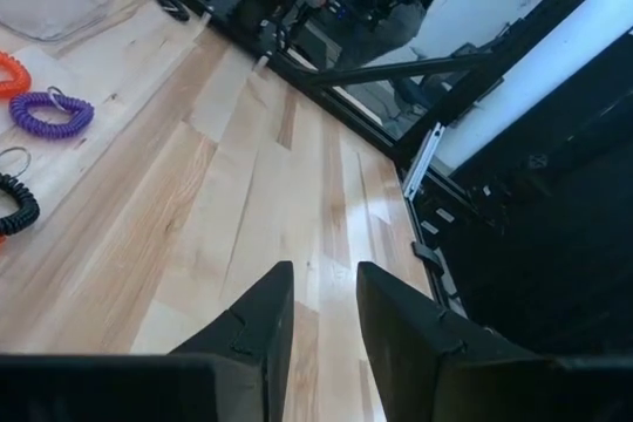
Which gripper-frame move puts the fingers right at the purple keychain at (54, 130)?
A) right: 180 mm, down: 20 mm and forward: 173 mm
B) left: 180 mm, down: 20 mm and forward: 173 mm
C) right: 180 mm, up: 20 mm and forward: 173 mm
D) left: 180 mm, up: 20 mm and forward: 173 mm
D

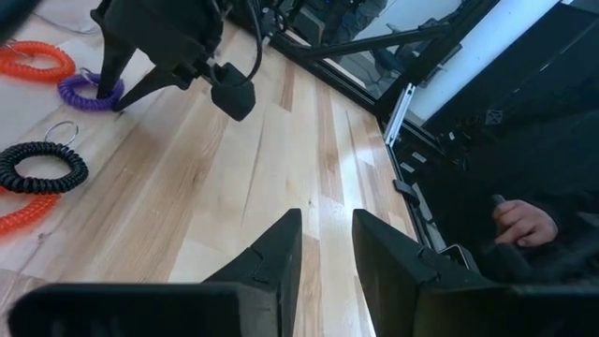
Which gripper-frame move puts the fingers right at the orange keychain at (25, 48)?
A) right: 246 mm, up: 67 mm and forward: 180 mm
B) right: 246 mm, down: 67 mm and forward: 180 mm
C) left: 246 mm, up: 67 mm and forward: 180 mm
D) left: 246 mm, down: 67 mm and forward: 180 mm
C

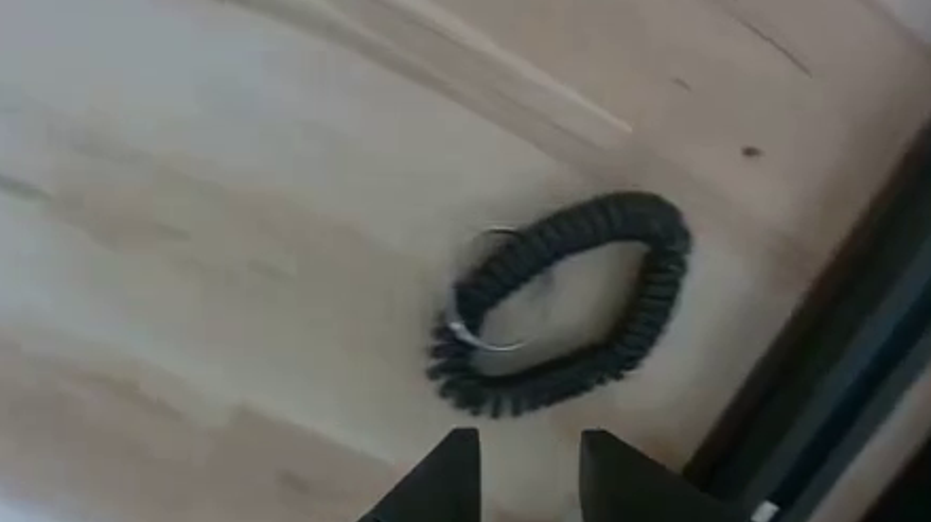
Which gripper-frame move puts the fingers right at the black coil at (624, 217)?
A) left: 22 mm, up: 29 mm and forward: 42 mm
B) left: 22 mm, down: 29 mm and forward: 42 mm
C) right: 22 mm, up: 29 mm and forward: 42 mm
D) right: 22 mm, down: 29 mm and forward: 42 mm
C

